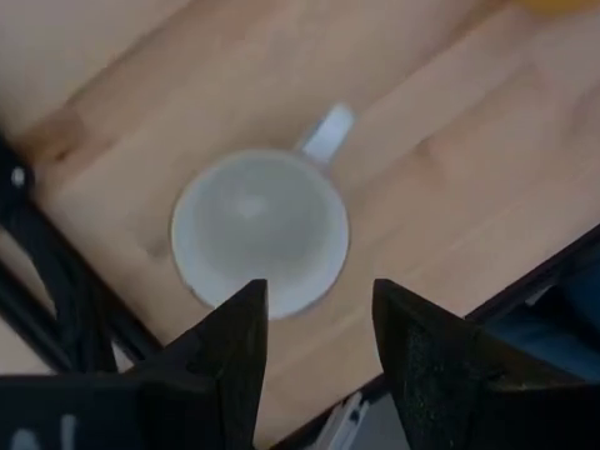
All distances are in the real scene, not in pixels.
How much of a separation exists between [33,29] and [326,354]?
0.343 meters

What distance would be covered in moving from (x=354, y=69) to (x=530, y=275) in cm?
23.7

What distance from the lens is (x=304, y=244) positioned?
8.34 inches

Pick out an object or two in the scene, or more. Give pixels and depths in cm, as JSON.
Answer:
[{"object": "pale mug", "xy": [260, 230], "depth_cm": 20.8}]

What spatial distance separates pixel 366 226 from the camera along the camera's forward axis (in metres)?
0.339

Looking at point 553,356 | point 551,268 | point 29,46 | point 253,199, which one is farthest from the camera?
point 553,356

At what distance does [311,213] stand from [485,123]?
20.1cm

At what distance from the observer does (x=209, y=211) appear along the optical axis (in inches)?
7.99

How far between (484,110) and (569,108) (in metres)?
0.072

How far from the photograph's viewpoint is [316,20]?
0.977 ft

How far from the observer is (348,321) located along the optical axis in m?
0.358

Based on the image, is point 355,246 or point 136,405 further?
point 355,246

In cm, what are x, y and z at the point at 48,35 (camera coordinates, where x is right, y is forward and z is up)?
(-18.0, 28.2, 13.5)

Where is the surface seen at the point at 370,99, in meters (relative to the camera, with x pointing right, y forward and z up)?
(0.054, 0.315, 0.097)

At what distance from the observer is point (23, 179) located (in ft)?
0.942

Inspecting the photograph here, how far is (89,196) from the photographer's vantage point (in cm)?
31.1

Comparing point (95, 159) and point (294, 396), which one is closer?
point (95, 159)

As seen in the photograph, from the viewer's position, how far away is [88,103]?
29.5 centimetres
